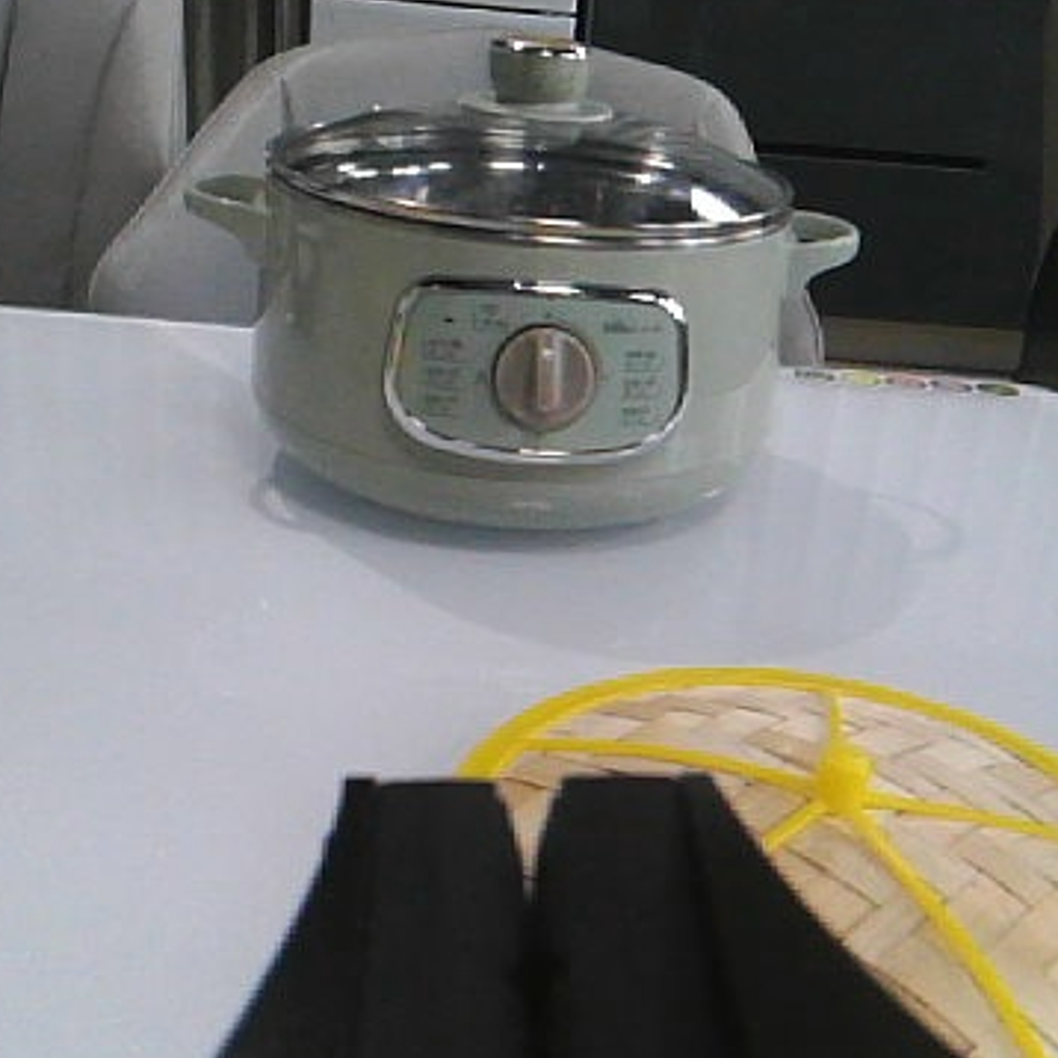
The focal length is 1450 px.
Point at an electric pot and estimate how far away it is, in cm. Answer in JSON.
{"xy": [518, 326], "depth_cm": 56.3}
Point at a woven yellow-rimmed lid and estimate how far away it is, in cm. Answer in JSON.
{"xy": [1006, 893], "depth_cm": 37.7}
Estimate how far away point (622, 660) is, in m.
0.541
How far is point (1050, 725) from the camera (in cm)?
52.4
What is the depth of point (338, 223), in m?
0.582
